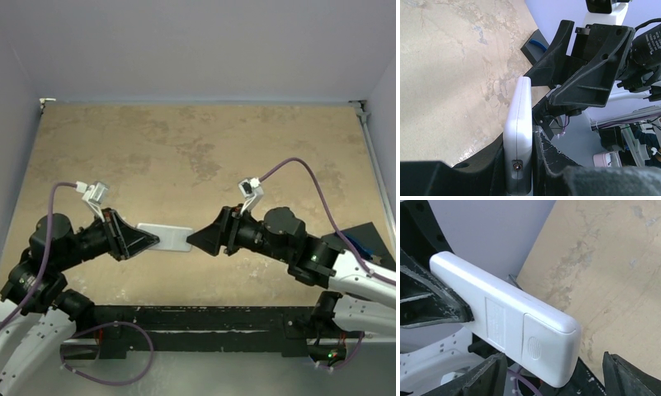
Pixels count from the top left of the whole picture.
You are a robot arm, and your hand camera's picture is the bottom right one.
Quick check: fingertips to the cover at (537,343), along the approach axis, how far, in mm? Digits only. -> 15
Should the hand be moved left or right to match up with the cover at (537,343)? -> left
